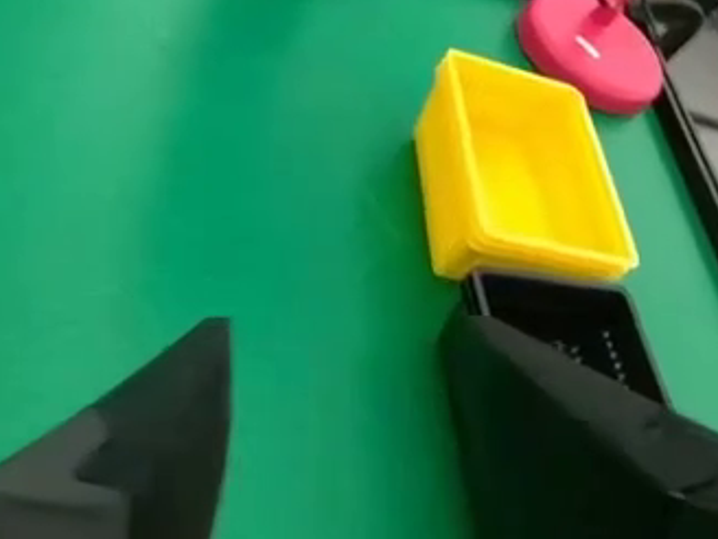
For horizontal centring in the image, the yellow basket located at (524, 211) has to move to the left.
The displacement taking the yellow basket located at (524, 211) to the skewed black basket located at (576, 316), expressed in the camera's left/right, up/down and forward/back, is 1 centimeter to the right, 6 centimeters down and 7 centimeters back.
